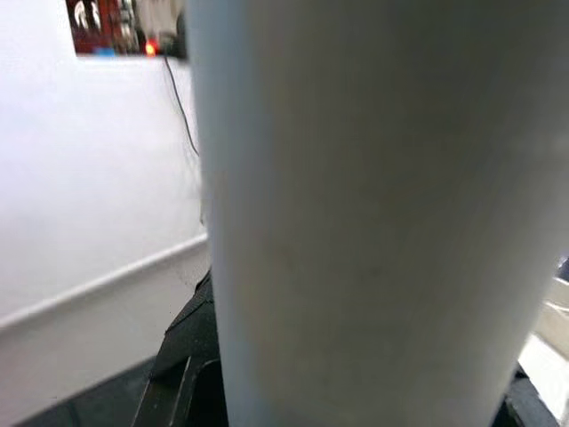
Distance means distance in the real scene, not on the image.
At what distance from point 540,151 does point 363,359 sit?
0.037 metres

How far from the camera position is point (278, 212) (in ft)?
0.152

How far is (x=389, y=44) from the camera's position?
0.124ft

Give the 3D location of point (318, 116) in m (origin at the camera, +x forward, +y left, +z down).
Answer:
(0.041, -0.004, -0.011)

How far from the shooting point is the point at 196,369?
64 millimetres

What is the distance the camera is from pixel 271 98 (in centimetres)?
4.1

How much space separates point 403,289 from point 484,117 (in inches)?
0.94

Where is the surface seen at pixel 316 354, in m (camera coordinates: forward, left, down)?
(0.054, -0.005, 0.022)

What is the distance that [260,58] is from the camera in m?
0.040

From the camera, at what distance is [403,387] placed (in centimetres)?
5.6

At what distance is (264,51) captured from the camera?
3.9cm

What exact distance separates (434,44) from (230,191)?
30 mm

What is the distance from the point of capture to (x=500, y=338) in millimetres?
55

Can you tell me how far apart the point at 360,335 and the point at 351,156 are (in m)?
0.027

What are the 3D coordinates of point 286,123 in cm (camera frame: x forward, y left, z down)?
(4.2, 0.0, -1.0)

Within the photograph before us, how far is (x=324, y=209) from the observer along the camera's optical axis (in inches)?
1.76
